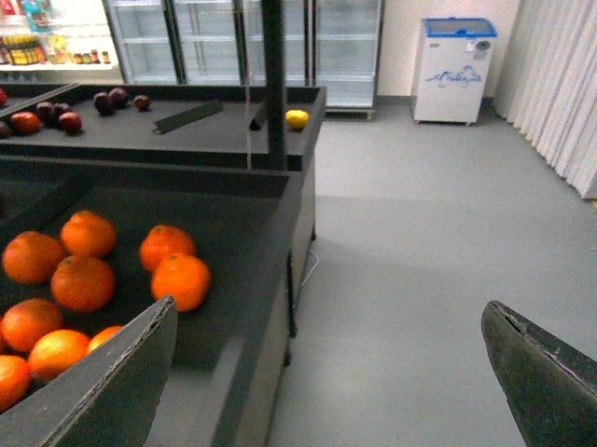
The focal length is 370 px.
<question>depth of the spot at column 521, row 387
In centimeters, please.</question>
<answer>8.4</answer>
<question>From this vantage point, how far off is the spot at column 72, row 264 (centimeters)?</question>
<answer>60.8</answer>
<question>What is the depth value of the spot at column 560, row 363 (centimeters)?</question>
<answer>7.4</answer>
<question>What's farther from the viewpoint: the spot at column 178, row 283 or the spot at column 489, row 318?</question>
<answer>spot at column 178, row 283</answer>
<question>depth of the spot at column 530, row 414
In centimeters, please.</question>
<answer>8.2</answer>
